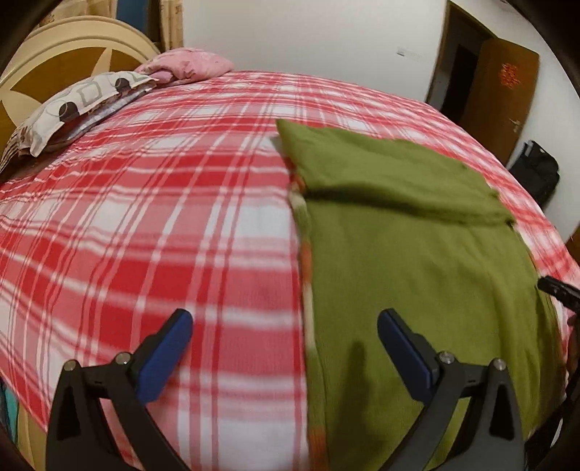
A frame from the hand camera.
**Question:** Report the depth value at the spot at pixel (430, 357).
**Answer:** Approximately 6.4 centimeters.

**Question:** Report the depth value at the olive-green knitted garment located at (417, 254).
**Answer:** Approximately 16.6 centimeters.

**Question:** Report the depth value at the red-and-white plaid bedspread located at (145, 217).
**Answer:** Approximately 17.7 centimeters.

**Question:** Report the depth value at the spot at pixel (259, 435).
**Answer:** Approximately 9.1 centimeters.

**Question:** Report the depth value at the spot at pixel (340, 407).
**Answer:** Approximately 9.8 centimeters.

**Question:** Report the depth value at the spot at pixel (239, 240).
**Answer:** Approximately 16.7 centimeters.

